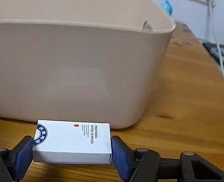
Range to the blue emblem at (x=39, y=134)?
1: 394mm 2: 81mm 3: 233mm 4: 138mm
4
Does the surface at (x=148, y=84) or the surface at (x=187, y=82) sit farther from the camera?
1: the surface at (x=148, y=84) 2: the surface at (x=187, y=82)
2
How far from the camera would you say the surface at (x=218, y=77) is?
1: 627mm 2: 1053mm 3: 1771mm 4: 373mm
4
